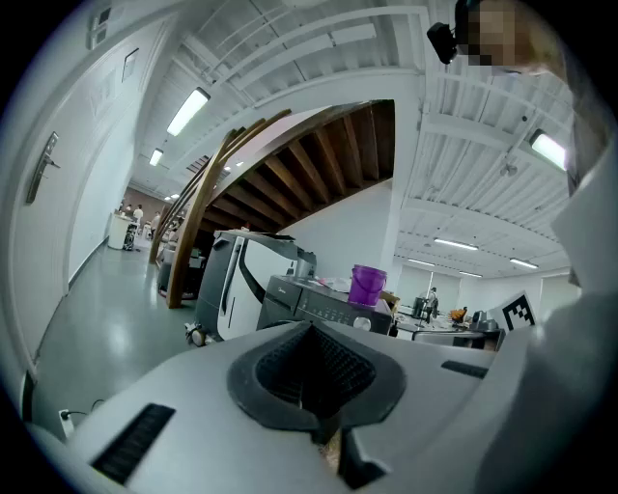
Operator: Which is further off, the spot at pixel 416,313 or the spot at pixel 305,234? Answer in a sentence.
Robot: The farther one is the spot at pixel 416,313.
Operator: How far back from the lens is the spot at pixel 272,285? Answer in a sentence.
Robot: I'd estimate 714 millimeters.
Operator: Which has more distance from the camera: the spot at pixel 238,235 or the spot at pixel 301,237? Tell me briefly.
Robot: Looks like the spot at pixel 301,237.
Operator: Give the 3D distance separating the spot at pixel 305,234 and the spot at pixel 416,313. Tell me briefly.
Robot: Around 5477 millimeters.
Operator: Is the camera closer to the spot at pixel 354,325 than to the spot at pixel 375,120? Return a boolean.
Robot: True
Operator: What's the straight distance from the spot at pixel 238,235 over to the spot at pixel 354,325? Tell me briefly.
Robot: Estimated: 943 millimeters.
